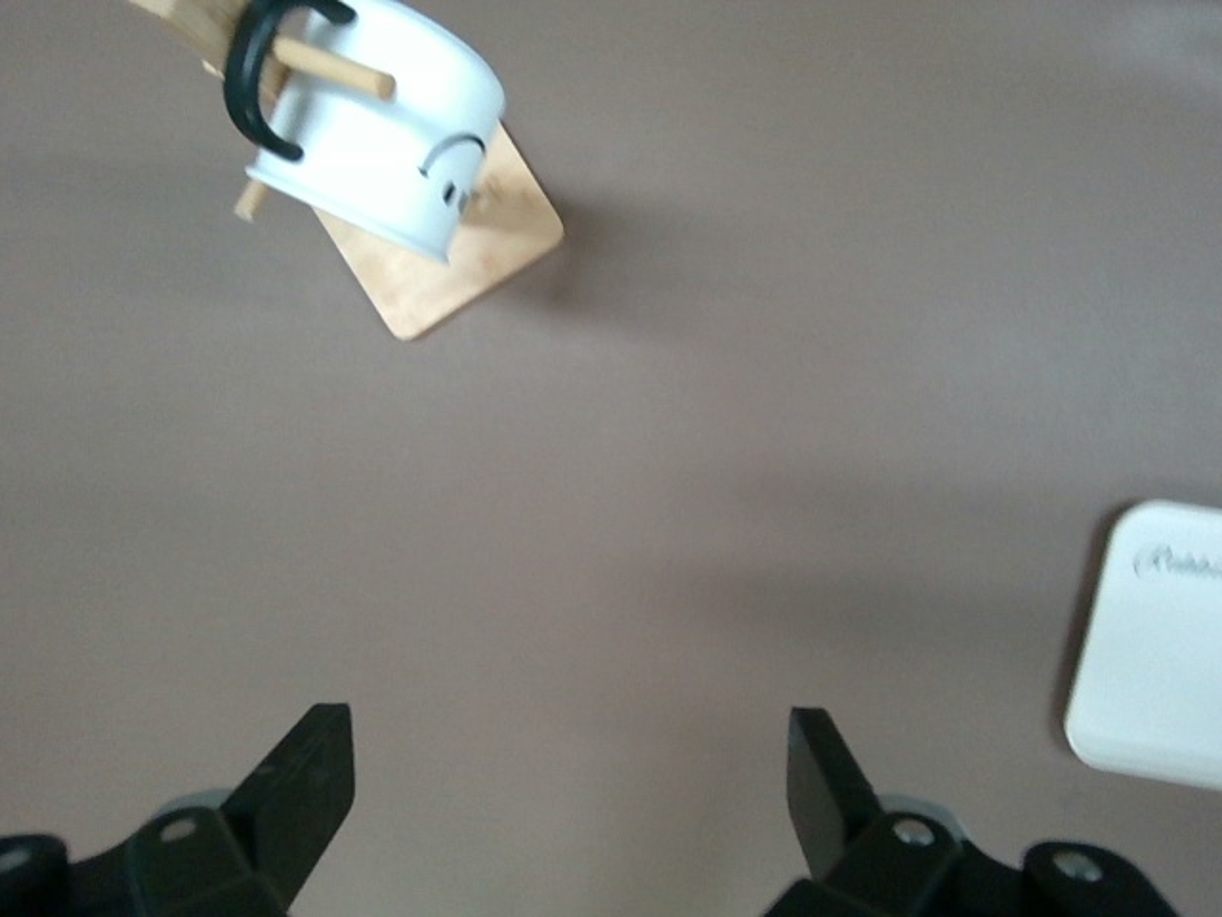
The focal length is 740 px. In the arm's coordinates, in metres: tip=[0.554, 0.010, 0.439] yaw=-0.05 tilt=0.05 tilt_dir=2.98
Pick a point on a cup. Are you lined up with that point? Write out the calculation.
Cup: pixel (392, 167)
Spot straight below the gripper: (630, 498)
Error right in the image ~ -0.087 m
Error up in the image ~ 0.175 m
Image right, in the arm's axes = (cos(yaw), sin(yaw)) = (cos(-0.05), sin(-0.05)) = (0.999, -0.050)
Image up, in the arm's axes = (-sin(yaw), cos(yaw)) = (0.050, 0.999)
Move = error right * image right + error up * image up = -0.087 * (0.999, -0.050) + 0.175 * (0.050, 0.999) = (-0.078, 0.179) m
New position = tip + move = (0.554, 0.010) + (-0.078, 0.179) = (0.476, 0.189) m
Distance to move = sqrt((-0.078)**2 + 0.179**2) = 0.195 m
Lined up (within 0.02 m)? 0.195 >= 0.02, so no
